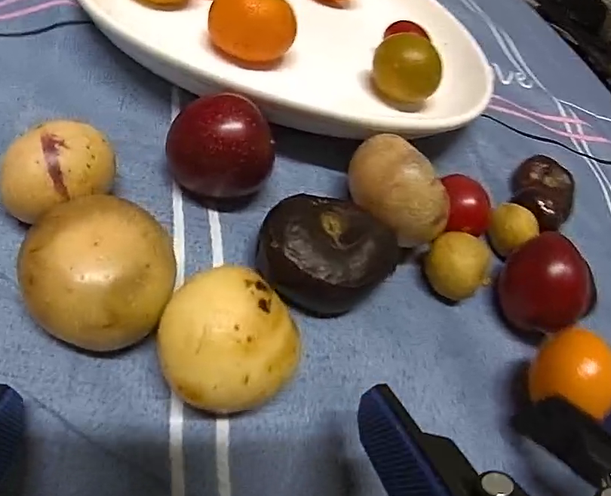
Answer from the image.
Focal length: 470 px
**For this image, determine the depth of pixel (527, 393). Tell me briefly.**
Around 16.7 centimetres.

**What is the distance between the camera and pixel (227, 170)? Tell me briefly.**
15.2 centimetres.

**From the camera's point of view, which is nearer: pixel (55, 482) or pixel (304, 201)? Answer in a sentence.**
Pixel (55, 482) is closest.

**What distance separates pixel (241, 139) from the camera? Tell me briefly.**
15.0 centimetres or so.

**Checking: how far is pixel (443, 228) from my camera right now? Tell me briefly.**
Close to 17.1 centimetres.

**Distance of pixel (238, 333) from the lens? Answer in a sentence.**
I'd estimate 10.6 centimetres.

